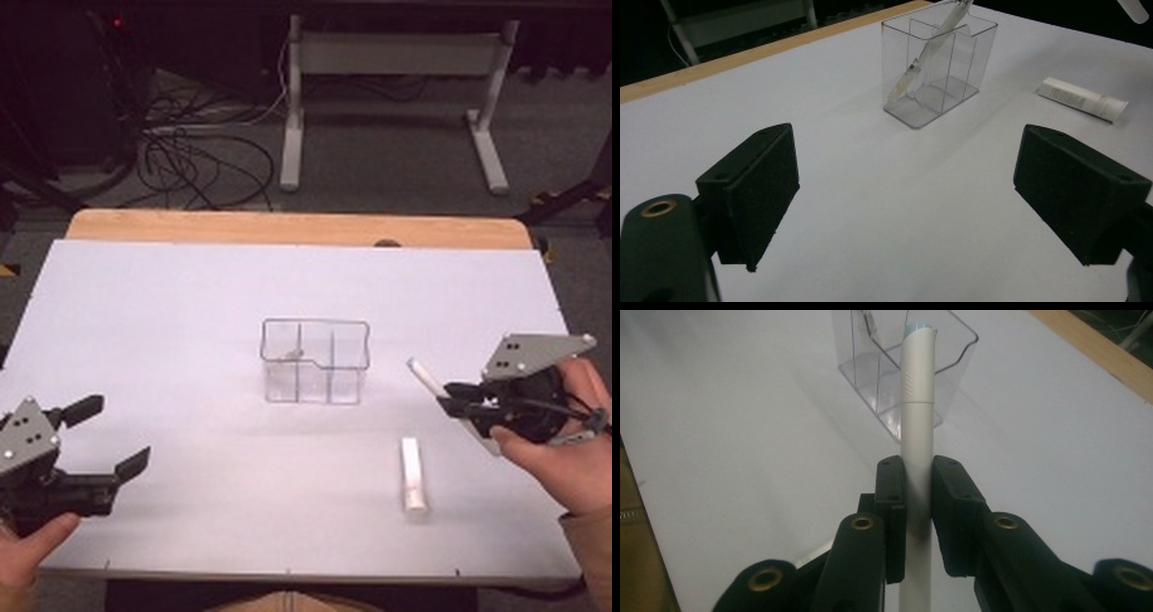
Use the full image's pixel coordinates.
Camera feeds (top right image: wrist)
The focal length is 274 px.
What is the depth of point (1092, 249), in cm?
6.9
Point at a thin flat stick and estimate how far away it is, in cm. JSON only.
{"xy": [922, 59], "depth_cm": 25.7}
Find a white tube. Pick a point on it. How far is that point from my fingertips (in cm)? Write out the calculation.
Where the fingertips would meet: pixel (910, 156), depth: about 11.2 cm
White tube: pixel (1082, 98), depth: about 32.2 cm
Ahead = object depth - fingertip depth = 32.2 - 11.2 = 21.0 cm
Right of the fingertips: about 22.2 cm
Down from the fingertips: about -6.4 cm
Straight-line distance = sqrt(ahead^2 + right^2 + down^2) = sqrt(21.0^2 + 22.2^2 + (-6.4)^2) = 31.2 cm
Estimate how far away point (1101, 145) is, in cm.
28.9
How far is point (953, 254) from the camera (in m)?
0.204
